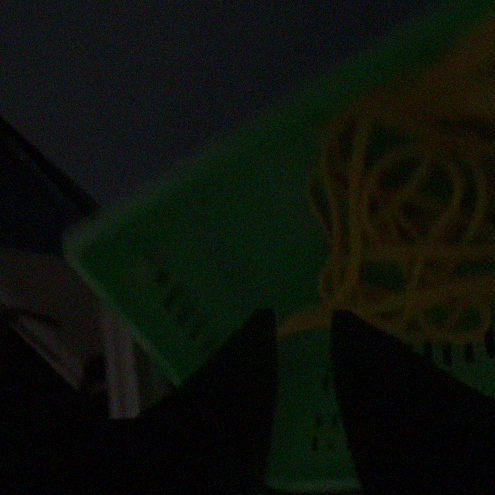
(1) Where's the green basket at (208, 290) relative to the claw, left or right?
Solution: To line up with the green basket at (208, 290), the gripper must shift left.
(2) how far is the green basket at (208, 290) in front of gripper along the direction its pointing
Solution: The along-axis distance from the fingertips to the green basket at (208, 290) works out to 48 mm.
